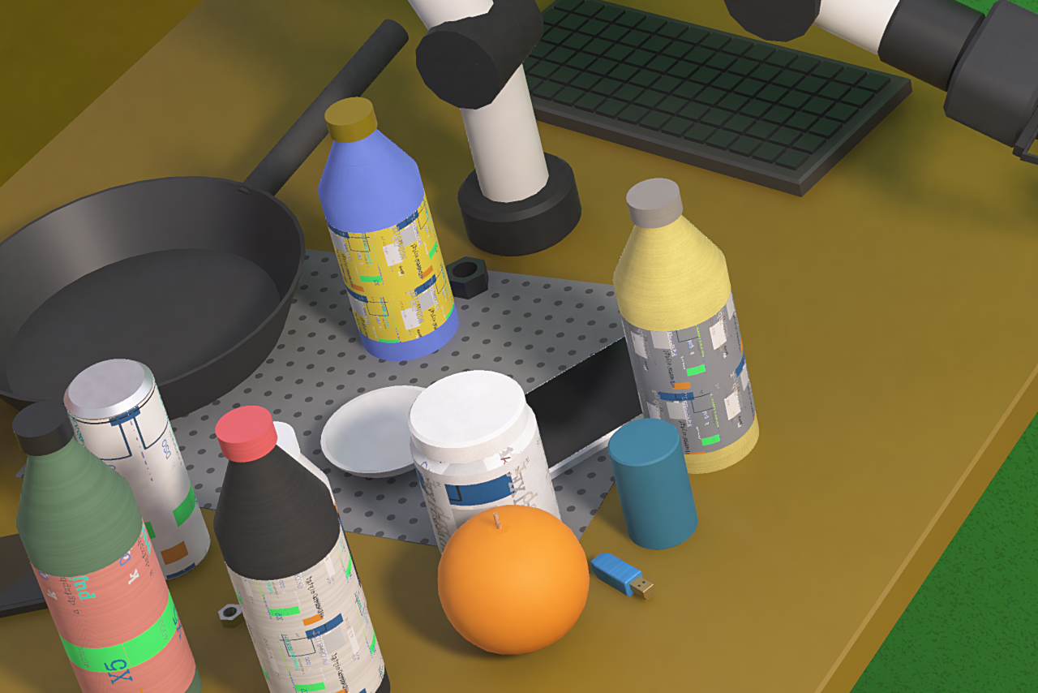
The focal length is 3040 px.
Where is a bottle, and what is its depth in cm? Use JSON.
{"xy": [292, 566], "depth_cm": 159.1}
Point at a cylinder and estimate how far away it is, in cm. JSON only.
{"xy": [653, 484], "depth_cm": 170.2}
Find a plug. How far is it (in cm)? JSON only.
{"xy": [621, 576], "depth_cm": 170.5}
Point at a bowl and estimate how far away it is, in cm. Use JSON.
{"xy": [372, 433], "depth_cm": 186.3}
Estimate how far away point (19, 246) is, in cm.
204.5
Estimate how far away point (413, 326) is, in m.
1.907
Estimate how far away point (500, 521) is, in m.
1.661
